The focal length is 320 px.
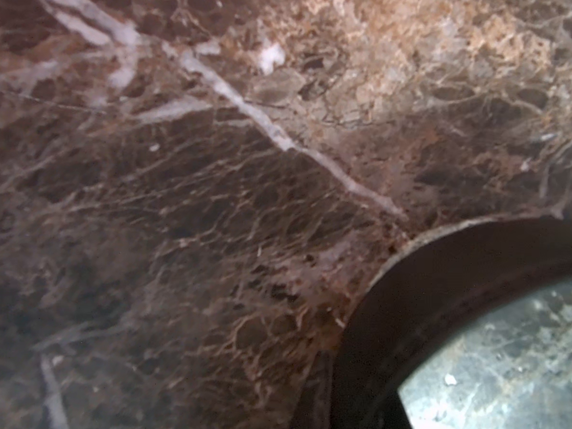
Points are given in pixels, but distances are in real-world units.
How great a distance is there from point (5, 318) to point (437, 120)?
0.13 metres

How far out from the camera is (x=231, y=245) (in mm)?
97

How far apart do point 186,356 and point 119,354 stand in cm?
1.7

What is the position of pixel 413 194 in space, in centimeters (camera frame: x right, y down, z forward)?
(3.9, -0.6, 9.5)

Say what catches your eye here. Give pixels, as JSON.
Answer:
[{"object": "strap", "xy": [468, 253]}]

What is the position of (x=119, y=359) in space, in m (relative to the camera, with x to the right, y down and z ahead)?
(-0.043, 0.036, 0.100)

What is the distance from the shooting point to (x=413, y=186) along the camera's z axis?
0.09m

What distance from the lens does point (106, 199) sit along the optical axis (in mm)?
98

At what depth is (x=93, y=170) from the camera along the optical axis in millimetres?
97

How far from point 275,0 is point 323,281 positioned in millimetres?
78

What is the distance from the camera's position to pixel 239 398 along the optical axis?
10.0 centimetres

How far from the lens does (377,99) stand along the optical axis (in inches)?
3.68

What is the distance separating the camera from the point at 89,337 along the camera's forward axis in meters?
0.10

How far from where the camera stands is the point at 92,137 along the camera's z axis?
9.7 cm

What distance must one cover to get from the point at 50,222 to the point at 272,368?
0.228 ft
